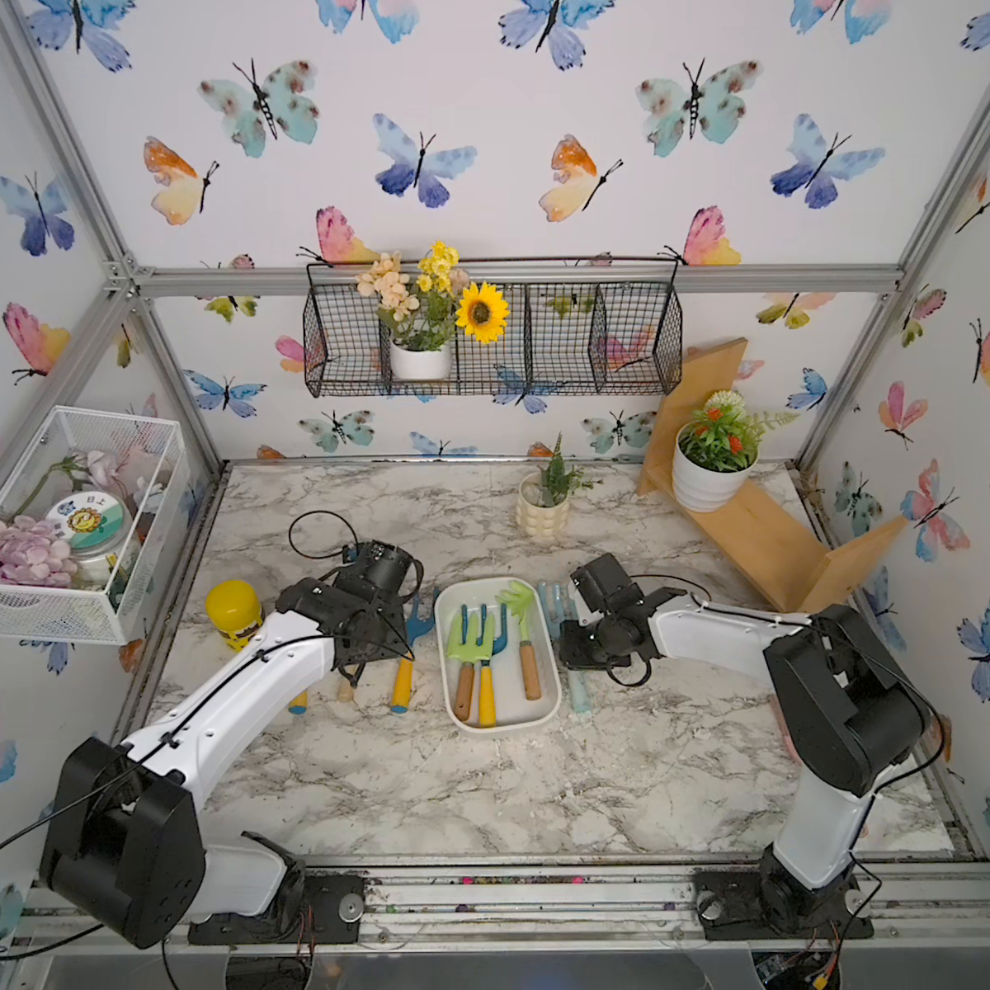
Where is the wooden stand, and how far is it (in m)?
(766, 538), 1.033 m
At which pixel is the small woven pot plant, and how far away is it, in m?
(543, 497), 1.044 m
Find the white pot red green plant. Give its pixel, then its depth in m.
(712, 460), 0.967 m
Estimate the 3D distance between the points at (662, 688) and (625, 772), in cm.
14.4
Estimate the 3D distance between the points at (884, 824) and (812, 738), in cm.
45.9
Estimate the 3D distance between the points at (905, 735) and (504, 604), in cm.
58.9
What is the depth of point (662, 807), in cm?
83.4
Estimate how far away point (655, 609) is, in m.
0.697
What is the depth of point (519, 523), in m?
1.126
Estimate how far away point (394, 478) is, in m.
1.225
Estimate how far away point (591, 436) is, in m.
1.228
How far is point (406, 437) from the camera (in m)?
1.239
